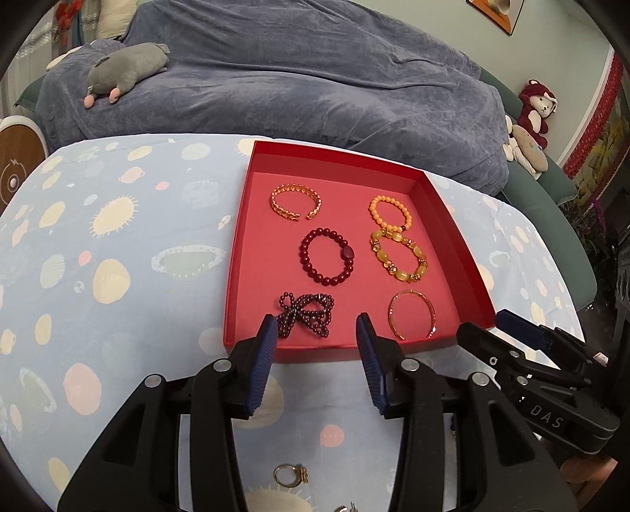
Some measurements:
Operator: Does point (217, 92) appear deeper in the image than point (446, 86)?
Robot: No
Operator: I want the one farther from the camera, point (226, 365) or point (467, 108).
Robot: Point (467, 108)
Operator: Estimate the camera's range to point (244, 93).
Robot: Approx. 24.9 in
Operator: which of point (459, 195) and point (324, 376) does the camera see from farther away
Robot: Point (459, 195)
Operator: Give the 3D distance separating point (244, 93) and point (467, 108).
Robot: Approx. 42.6 in
